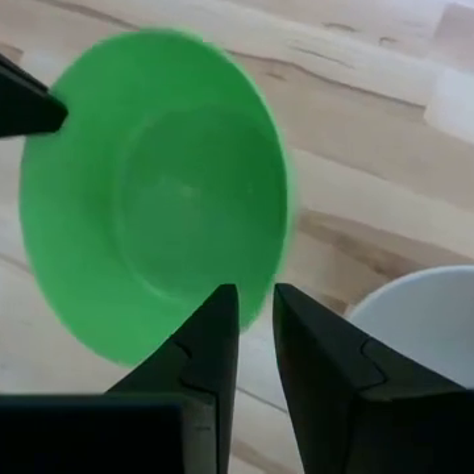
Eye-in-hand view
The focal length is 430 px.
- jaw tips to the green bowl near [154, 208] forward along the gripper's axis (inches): 3.6
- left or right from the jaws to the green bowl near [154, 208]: left
